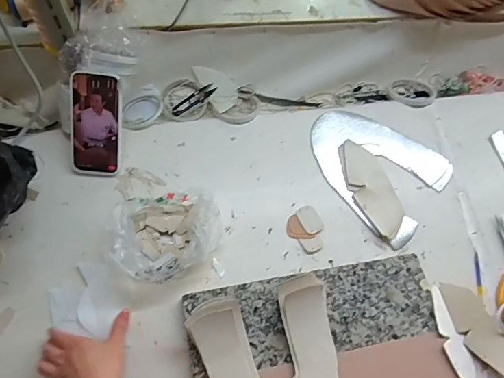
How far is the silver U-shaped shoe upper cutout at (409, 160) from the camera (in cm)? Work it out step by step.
Edge pixels: (323, 113), (439, 192)
Actual size across the line of sight ≈ 25.5 cm
Size in pixels = √((439 − 323)² + (192 − 113)²) = 140 px
Focal length ≈ 390 px
Depth = focal length × actual size / size in pixels = 390 × 25.5 / 140 = 71.0 cm
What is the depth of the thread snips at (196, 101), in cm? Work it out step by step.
Edge pixels: (173, 116), (213, 87)
Actual size across the line of sight ≈ 9.7 cm
Size in pixels = √((213 − 173)² + (116 − 87)²) = 49 px
Depth = focal length × actual size / size in pixels = 390 × 9.7 / 49 = 77.2 cm
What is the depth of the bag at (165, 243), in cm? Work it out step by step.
Edge pixels: (109, 237), (221, 237)
Actual size across the line of sight ≈ 17.4 cm
Size in pixels = 221 − 109 = 112 px
Depth = focal length × actual size / size in pixels = 390 × 17.4 / 112 = 60.6 cm
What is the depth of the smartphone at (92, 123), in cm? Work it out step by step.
Edge pixels: (96, 73), (96, 175)
Actual size across the line of sight ≈ 17.0 cm
Size in pixels = 175 − 73 = 102 px
Depth = focal length × actual size / size in pixels = 390 × 17.0 / 102 = 65.0 cm
